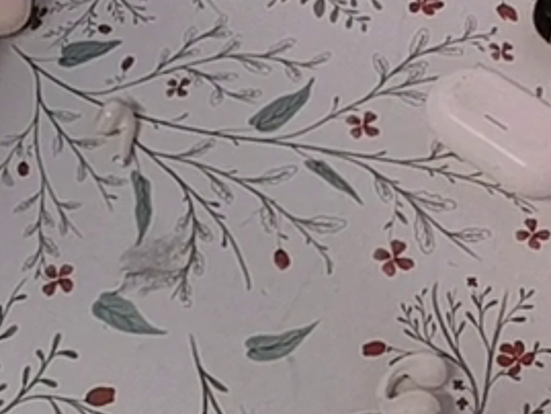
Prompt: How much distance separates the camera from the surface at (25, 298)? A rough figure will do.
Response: Approximately 0.27 meters.

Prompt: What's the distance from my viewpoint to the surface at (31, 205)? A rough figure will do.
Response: Approximately 0.29 meters.

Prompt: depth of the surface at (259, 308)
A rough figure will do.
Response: Approximately 0.25 meters.

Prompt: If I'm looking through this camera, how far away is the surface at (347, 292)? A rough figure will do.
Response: Approximately 0.25 meters.

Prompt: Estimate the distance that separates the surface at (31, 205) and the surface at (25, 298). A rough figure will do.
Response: Approximately 0.04 meters.

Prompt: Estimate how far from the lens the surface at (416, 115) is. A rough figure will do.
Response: Approximately 0.29 meters.

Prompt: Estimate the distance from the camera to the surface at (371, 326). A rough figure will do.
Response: Approximately 0.24 meters.

